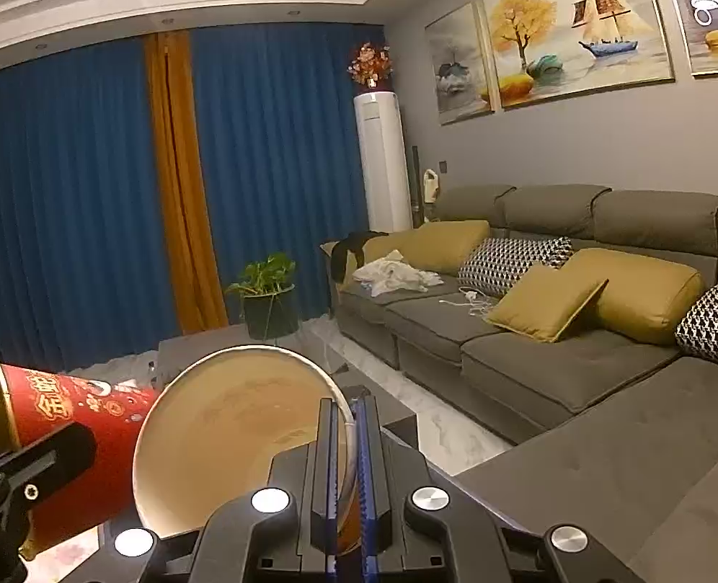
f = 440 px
Question: Find out if point (x=685, y=376) is farther than 2m from the camera
Answer: No

Question: If I'm looking through this camera, how far away is point (x=642, y=176)?
Answer: Around 1.70m

Question: closer to camera: point (x=42, y=58) or point (x=549, y=75)?
Answer: Point (x=549, y=75)

Question: What's the straight distance from point (x=682, y=344) over to point (x=642, y=176)?
Answer: Around 0.91m

Question: Find the distance between point (x=682, y=344) and the camera.
Answer: Around 1.17m

Question: At what distance from the camera does point (x=520, y=275) appear?
Answer: Around 1.92m

